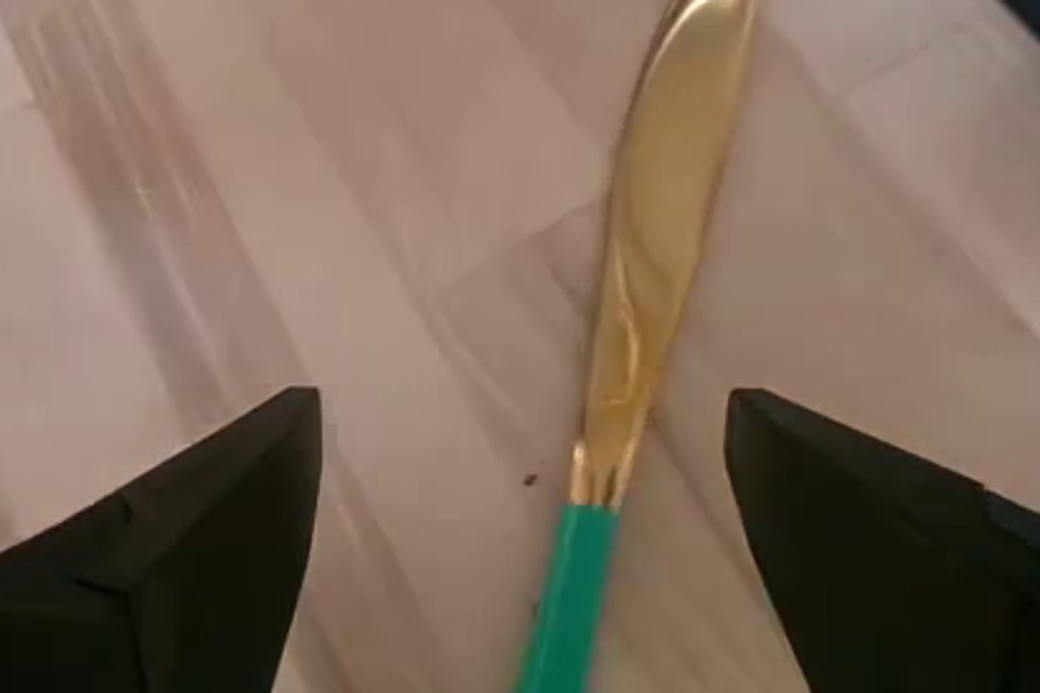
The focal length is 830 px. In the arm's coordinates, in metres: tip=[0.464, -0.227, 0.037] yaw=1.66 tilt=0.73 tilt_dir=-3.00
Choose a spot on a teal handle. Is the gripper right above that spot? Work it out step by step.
Teal handle: at (554, 607)
Spot straight below the gripper: (535, 465)
Offset right in the picture ≈ 0.002 m
Offset up in the picture ≈ -0.023 m
Picture right, in the arm's axes = (cos(yaw), sin(yaw)) = (cos(1.66), sin(1.66)) = (-0.089, 0.996)
Picture up, in the arm's axes = (-sin(yaw), cos(yaw)) = (-0.996, -0.089)
Move = offset right × picture right + offset up × picture up = 0.002 × (-0.089, 0.996) + (-0.023) × (-0.996, -0.089) = (0.023, 0.004) m
Goal = tip + move = (0.464, -0.227) + (0.023, 0.004) = (0.487, -0.223) m
Length of the move = √(0.023² + 0.004²) = 0.023 m
Lined up (within 0.02 m)? 0.023 ≥ 0.02, so no
